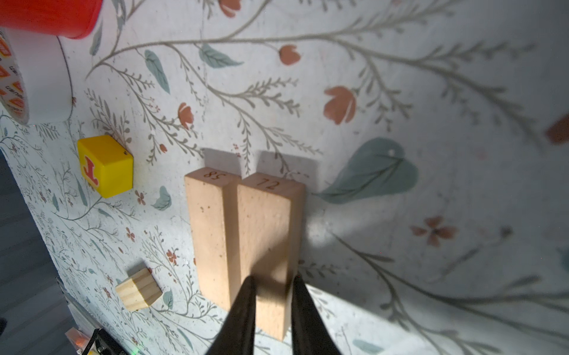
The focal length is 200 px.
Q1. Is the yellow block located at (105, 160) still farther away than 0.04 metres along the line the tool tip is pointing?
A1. Yes.

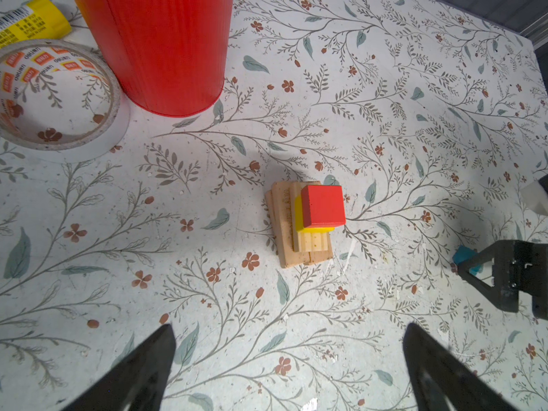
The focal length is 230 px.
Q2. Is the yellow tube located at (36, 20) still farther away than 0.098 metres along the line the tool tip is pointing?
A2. Yes.

